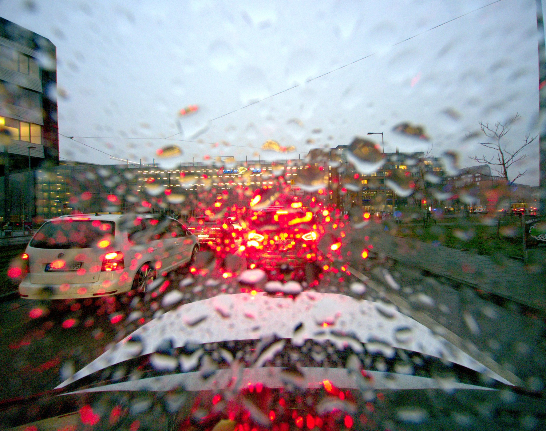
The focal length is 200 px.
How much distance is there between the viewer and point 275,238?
4.88 m

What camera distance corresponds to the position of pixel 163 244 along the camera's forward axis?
467 cm

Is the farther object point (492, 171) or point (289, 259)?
point (492, 171)

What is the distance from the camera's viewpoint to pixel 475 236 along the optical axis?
9.27 m

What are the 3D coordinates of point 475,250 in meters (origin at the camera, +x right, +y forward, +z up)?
(6.56, 6.74, -1.17)

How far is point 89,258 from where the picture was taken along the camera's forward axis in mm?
3340

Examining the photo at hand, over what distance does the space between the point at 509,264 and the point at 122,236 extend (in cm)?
877

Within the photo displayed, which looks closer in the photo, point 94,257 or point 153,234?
point 94,257

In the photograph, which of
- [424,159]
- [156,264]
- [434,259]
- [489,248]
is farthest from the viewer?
[424,159]

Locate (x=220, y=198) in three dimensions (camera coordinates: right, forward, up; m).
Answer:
(-7.14, 26.07, 2.02)

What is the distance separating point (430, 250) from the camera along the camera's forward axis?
719cm

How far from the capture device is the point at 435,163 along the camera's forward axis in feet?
49.1

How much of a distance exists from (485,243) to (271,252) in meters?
8.63

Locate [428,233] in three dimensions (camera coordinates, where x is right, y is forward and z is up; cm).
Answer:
(903, 1214, -112)

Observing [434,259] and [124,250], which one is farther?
[434,259]

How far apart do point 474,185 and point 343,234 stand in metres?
31.1

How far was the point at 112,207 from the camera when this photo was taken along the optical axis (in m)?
3.76

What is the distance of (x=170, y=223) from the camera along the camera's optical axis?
5.37m

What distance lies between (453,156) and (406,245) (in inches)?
390

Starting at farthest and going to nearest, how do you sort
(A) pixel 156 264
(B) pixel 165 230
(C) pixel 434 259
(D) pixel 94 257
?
(C) pixel 434 259 → (B) pixel 165 230 → (A) pixel 156 264 → (D) pixel 94 257

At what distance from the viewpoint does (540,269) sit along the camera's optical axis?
4685mm

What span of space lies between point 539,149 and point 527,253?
304 cm

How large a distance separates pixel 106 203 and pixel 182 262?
2.63 m
